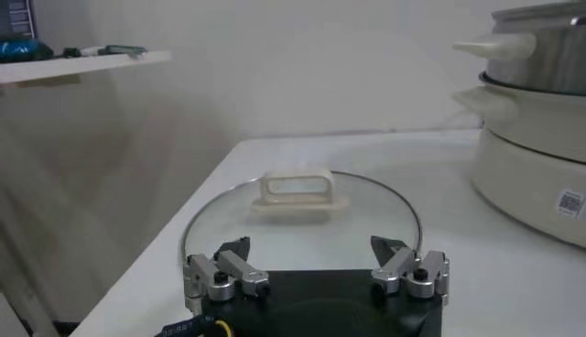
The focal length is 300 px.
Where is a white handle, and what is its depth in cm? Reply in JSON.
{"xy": [504, 47], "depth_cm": 28.5}
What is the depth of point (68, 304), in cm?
100.9
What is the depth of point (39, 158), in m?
0.79
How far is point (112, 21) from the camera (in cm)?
63.8
